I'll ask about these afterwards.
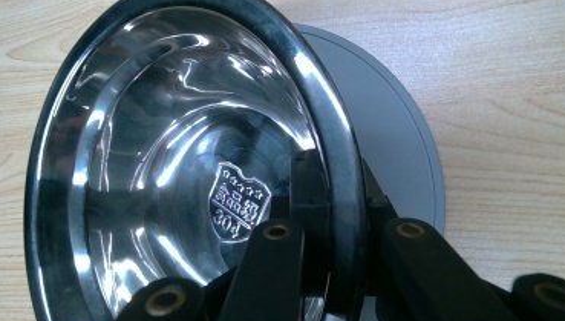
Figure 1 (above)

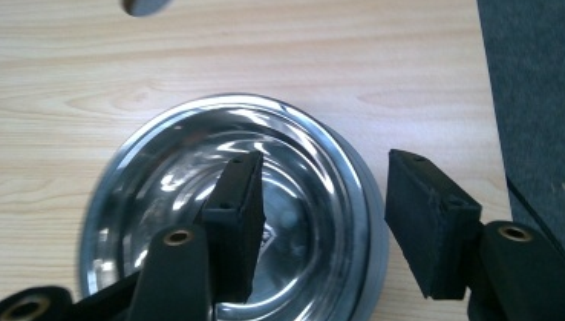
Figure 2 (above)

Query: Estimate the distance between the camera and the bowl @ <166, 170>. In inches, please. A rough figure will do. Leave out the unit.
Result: 7
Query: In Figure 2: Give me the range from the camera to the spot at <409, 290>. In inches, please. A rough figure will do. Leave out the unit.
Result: 7
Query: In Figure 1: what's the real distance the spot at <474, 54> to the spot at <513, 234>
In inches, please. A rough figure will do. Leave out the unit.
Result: 3
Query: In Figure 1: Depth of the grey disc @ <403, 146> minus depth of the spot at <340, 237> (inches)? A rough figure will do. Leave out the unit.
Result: 2
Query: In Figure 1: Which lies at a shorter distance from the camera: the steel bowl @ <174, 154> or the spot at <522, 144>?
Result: spot at <522, 144>
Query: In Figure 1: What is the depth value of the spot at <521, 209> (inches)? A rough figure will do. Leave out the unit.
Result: 5
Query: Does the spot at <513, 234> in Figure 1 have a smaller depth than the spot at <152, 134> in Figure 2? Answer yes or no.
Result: yes
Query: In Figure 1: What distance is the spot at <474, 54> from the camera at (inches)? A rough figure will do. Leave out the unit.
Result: 5
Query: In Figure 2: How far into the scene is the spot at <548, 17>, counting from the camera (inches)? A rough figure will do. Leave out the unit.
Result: 37
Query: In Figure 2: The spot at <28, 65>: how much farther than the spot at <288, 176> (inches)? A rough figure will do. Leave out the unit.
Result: 4
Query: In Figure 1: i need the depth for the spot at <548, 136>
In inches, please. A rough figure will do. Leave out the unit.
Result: 5
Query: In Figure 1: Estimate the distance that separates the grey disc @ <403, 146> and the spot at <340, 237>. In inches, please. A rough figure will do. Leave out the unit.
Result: 3
